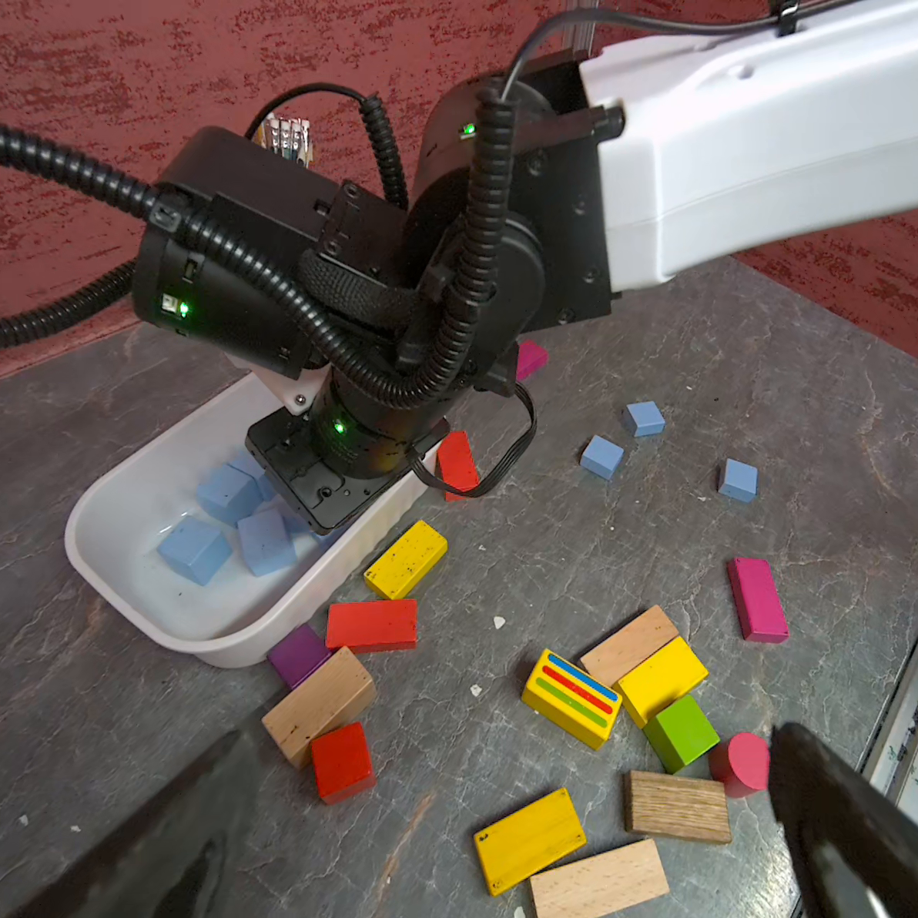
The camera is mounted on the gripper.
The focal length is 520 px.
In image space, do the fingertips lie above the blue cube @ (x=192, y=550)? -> Nope.
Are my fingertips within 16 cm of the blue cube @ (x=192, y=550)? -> Nope.
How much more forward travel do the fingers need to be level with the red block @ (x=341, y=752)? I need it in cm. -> The approach-axis offset between the TCP and the red block @ (x=341, y=752) is 13.2 cm.
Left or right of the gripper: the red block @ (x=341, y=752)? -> With respect to the fingers, the red block @ (x=341, y=752) is located on the left.
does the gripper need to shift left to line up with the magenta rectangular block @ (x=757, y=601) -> Nope.
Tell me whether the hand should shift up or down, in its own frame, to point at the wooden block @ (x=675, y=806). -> In the gripper frame, pointing straight at the wooden block @ (x=675, y=806) requires the gripper to move down.
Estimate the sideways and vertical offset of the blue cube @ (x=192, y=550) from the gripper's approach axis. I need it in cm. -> Aligning the claw with the blue cube @ (x=192, y=550) in gripper coordinates takes 22.3 cm to the left and 12.9 cm down.
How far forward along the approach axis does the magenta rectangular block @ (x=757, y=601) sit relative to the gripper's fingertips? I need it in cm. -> The gripper's remaining advance to be level with the magenta rectangular block @ (x=757, y=601) is 24.5 cm.
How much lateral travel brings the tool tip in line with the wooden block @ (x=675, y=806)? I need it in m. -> For the fingers to line up with the wooden block @ (x=675, y=806), the hand should shift 0.097 m to the right.
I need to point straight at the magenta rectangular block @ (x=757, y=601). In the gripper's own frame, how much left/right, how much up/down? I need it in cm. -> Aligning the claw with the magenta rectangular block @ (x=757, y=601) in the tool frame takes 18.7 cm to the right and 18.4 cm down.
